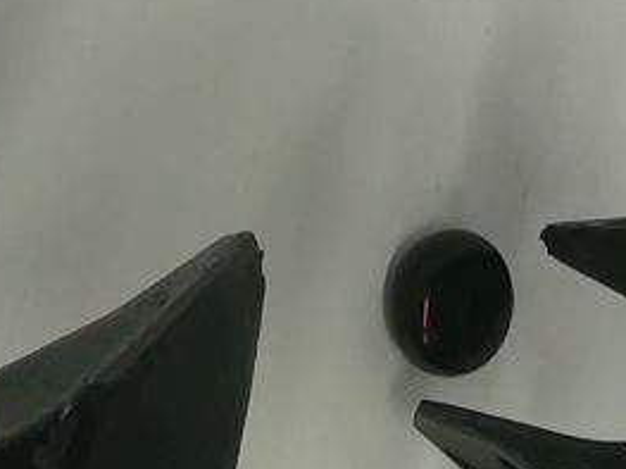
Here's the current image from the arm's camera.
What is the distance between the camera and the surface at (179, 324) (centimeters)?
11.1 centimeters.
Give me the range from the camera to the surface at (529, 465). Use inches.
9.8 inches.
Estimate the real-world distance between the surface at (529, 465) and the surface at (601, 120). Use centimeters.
17.7 centimeters.
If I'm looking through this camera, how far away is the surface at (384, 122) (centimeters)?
30.9 centimeters.
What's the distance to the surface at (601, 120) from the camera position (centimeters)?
37.5 centimeters.
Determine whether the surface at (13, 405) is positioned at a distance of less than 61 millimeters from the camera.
No.
